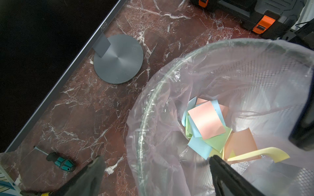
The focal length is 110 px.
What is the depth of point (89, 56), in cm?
45.6
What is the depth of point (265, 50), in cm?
12.9
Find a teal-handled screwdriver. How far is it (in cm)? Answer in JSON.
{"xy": [61, 162], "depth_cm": 34.9}
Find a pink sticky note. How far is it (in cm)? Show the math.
Position in the image: (206, 121)
Edges: (196, 126), (217, 115)
Span in the image = √((217 - 196)² + (126 - 115)²) = 24 px
Physical span ≈ 5.4 cm
Depth = focal length × physical span / span in the image = 110 × 5.4 / 24 = 24.8 cm
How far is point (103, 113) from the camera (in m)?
0.401
